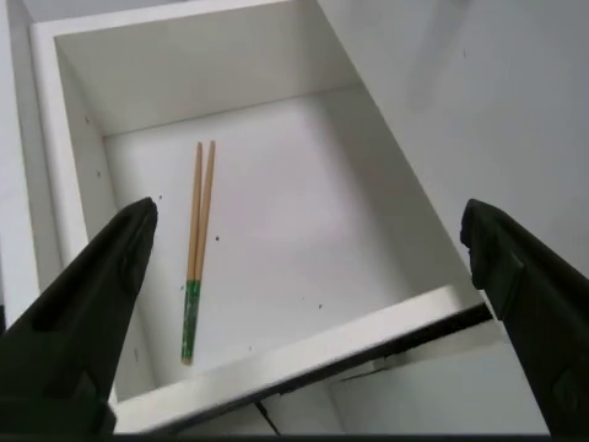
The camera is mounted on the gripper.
Q: The spot at pixel (135, 258) is how far from the camera? Measure in millimeters. Write numbers in words.
A: One hundred five millimetres
Q: State how much farther from the camera the spot at pixel (198, 108) is than the spot at pixel (158, 371). Measure in millimeters. Write numbers in words.
A: Ninety-three millimetres
Q: Compute the depth of the spot at pixel (287, 62) in camera coordinates. Measure in millimeters. Write numbers in words.
A: Four hundred twenty-two millimetres
Q: please estimate depth for the spot at pixel (365, 214)
Measure in millimeters. Write numbers in words.
A: Four hundred twenty-two millimetres
Q: Need depth of the spot at pixel (339, 219) from the camera. Measure in millimeters. Write numbers in words.
A: Four hundred seventeen millimetres
Q: Need depth of the spot at pixel (219, 173) from the camera. Measure in millimeters. Write numbers in words.
A: Four hundred twenty-six millimetres
Q: Straight-line distance, the spot at pixel (339, 219) to the spot at pixel (198, 108)? Measure in millimeters. Write numbers in words.
A: One hundred ninety-six millimetres
